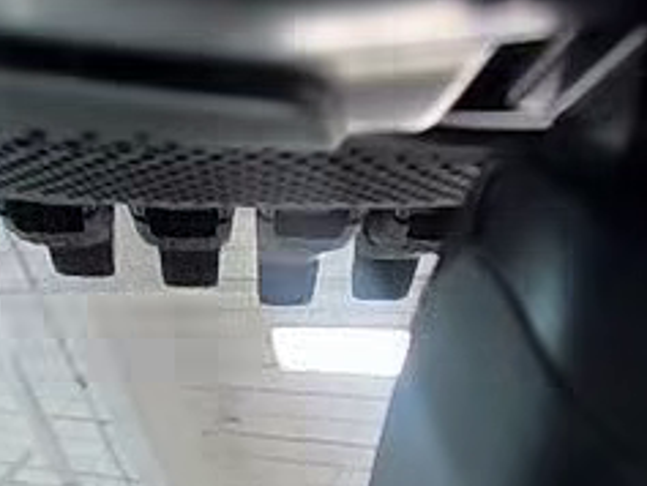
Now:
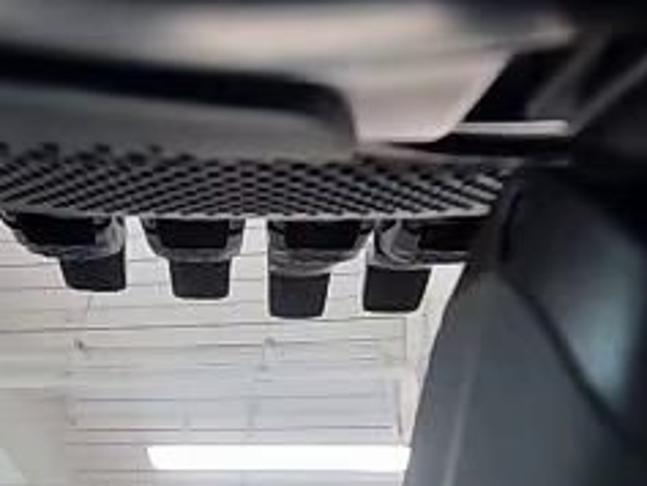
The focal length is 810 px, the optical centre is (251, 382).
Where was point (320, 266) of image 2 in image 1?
on the gripper
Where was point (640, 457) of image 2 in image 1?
on the gripper
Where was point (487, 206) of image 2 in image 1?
on the gripper
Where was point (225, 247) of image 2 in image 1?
on the gripper
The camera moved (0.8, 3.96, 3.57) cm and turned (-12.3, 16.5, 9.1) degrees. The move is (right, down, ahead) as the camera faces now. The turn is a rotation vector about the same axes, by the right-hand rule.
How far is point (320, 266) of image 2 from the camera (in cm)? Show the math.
Same point in image 1: it moves with the camera, so can't triangulate
Depth by eye ≈ 12.1 cm
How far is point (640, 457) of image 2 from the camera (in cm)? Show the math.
Same point in image 1: it moves with the camera, so can't triangulate
Depth by eye ≈ 4.6 cm
